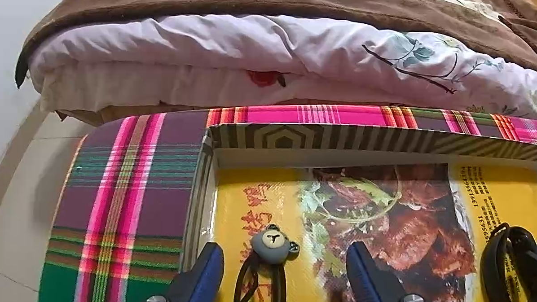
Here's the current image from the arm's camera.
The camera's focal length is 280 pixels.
Input: How much distance lies between the yellow printed food flyer @ x=425, y=221 and the round grey bear charm @ x=271, y=243, point to point? Don't use digits.
Output: Ten centimetres.
Input: The round grey bear charm width? Don't use digits.
Output: Two centimetres.
Input: How far back from the lens is the yellow printed food flyer? Don't use digits.
Output: Sixteen centimetres.
